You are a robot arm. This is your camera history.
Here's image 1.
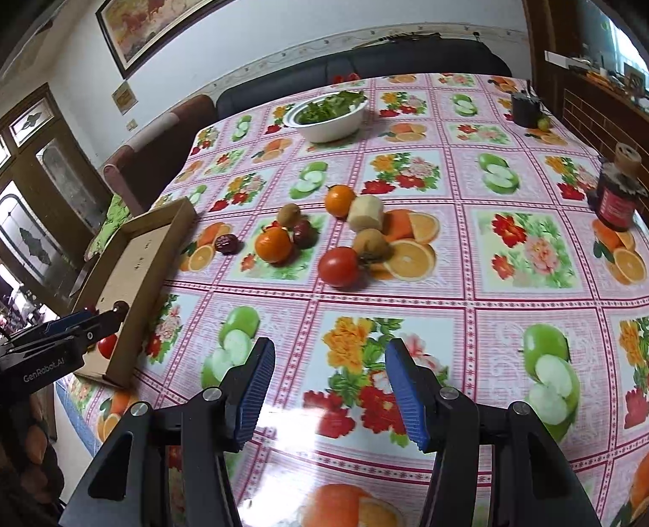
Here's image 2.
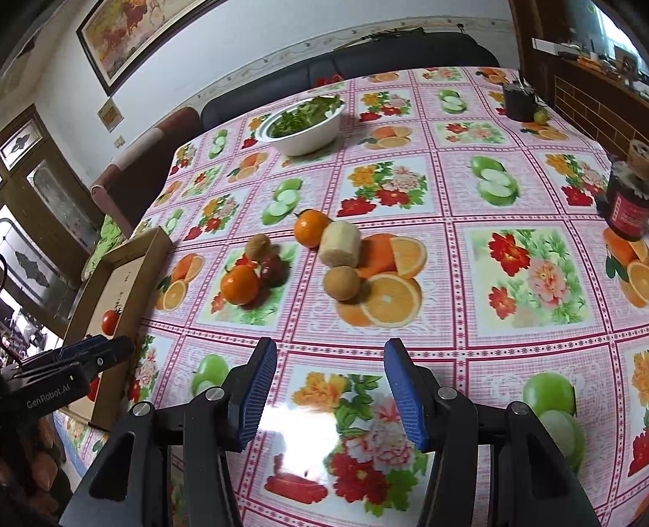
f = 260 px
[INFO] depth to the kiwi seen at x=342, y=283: 18.0 cm.
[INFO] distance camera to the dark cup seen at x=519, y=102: 25.6 cm.
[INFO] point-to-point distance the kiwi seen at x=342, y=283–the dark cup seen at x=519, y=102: 39.5 cm.
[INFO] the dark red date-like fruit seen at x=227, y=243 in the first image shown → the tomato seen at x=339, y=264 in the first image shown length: 14.9 cm.
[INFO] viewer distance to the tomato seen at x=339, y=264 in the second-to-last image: 19.7 cm.
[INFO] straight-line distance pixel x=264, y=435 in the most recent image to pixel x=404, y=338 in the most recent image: 11.4 cm.
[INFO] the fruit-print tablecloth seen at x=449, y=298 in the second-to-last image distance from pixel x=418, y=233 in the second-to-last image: 7.5 cm.
